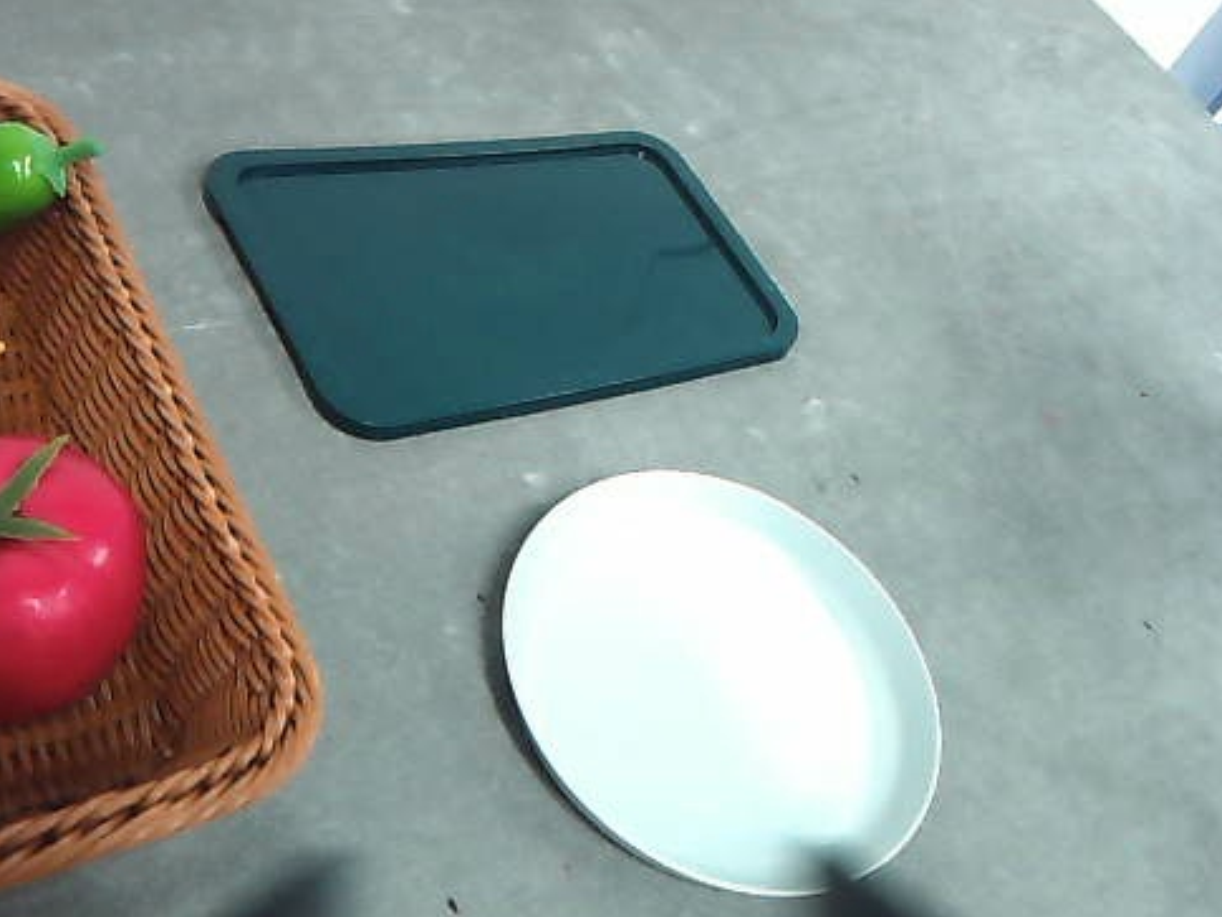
(1) Ignore everything else; how wide is the white plate?
(1) 66.4 centimetres
(2) 43.6 centimetres
(3) 28.6 centimetres
(4) 18.8 centimetres
Solution: (4) 18.8 centimetres
